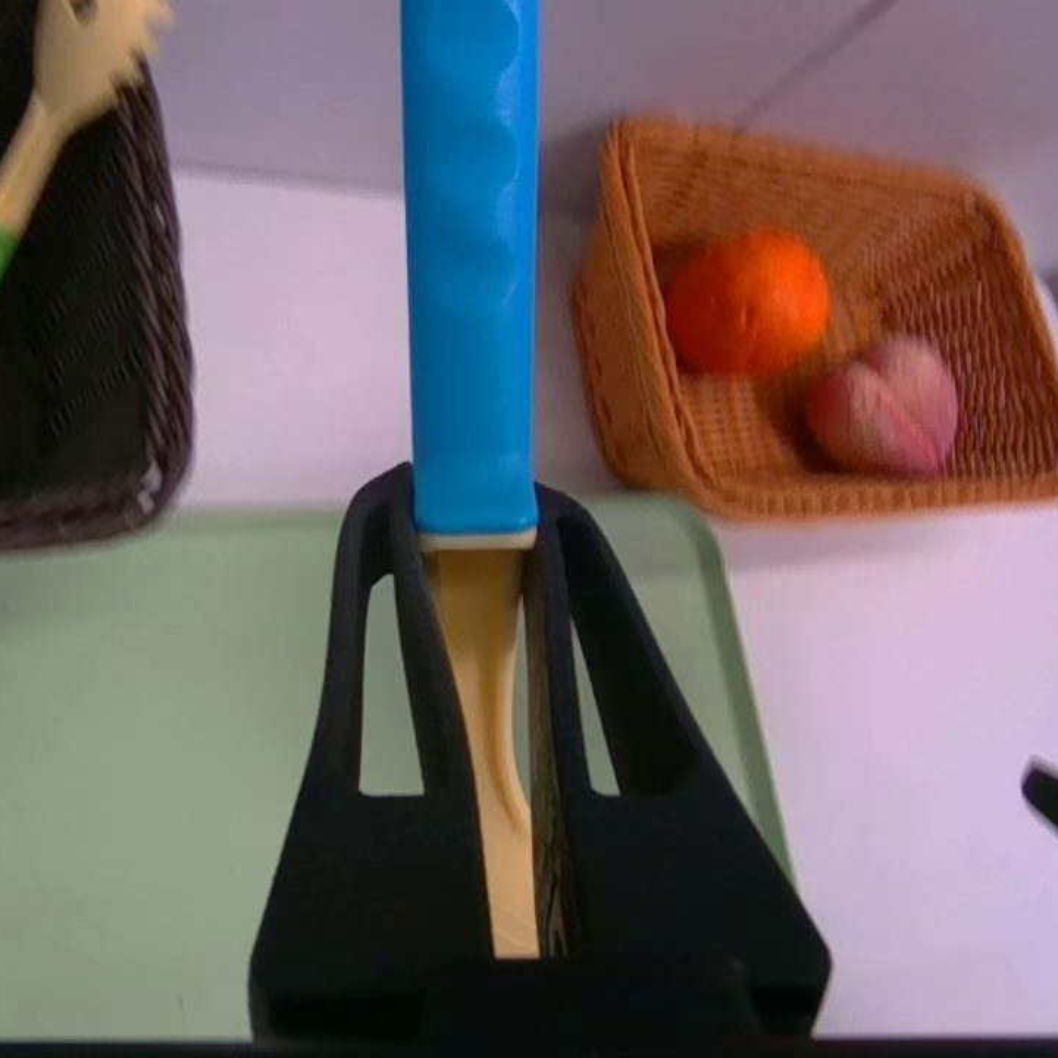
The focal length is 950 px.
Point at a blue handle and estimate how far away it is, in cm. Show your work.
Pixel: (482, 431)
Endpoints: (409, 268), (534, 268)
Apparent size = 534 − 409 = 125 px
Actual size ≈ 1.3 cm
Depth = focal length × actual size ÷ apparent size = 950 × 1.3 ÷ 125 = 9.9 cm
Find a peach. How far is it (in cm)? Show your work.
Pixel: (880, 406)
Endpoints: (830, 456), (953, 381)
Apparent size = √((953 − 830)² + (456 − 381)²) = 144 px
Actual size ≈ 7.3 cm
Depth = focal length × actual size ÷ apparent size = 950 × 7.3 ÷ 144 = 48.2 cm
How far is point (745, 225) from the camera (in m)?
0.51
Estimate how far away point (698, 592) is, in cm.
49.4
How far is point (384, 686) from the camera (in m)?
0.41
